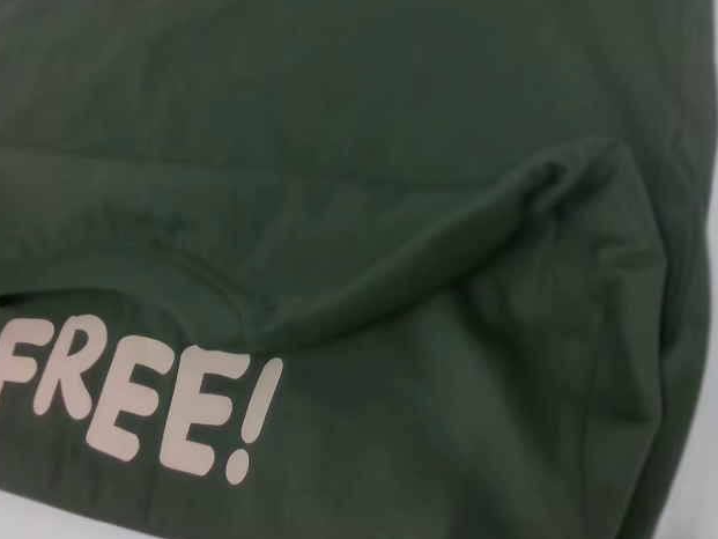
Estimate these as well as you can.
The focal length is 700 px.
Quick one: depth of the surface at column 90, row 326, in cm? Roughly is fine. About 34 centimetres.
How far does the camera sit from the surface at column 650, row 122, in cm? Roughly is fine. 27 centimetres.
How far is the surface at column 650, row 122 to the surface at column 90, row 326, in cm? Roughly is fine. They're about 27 centimetres apart.
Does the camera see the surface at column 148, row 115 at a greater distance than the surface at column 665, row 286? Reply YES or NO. YES
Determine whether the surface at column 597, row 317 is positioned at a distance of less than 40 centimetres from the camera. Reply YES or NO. YES
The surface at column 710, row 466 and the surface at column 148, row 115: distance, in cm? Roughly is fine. Looks like 31 centimetres.
